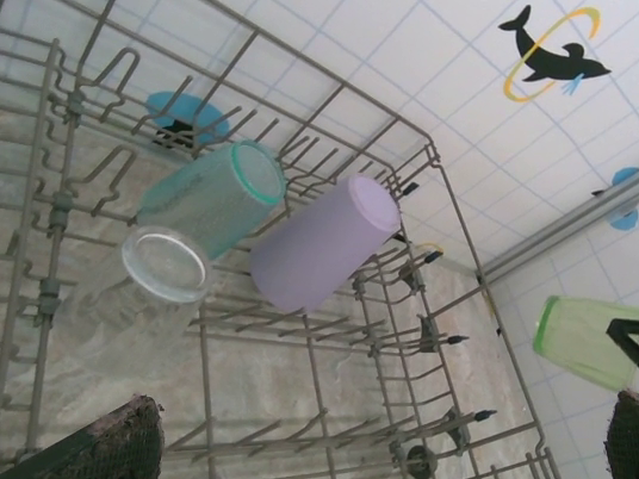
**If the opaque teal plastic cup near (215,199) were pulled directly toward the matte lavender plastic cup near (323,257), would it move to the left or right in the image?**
Right.

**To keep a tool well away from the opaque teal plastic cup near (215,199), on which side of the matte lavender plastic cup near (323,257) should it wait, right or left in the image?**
Right.

